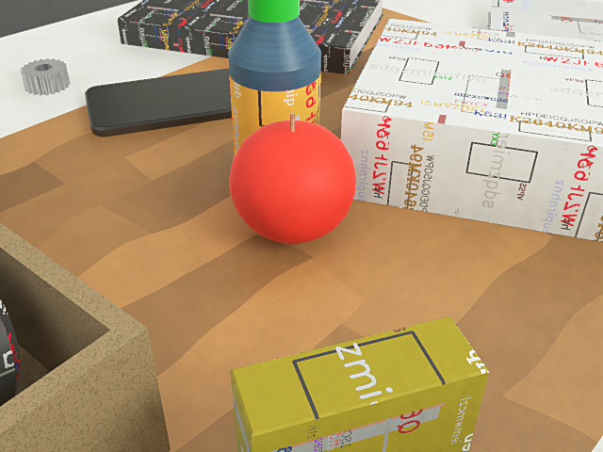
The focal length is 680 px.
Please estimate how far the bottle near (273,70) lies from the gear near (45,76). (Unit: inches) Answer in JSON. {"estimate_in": 9.7}
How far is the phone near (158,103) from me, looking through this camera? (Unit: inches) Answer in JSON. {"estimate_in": 20.7}
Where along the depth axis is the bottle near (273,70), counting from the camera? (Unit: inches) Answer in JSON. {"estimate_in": 15.4}
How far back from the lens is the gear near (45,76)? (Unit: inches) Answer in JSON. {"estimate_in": 21.5}
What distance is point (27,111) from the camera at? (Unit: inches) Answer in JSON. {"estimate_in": 20.9}
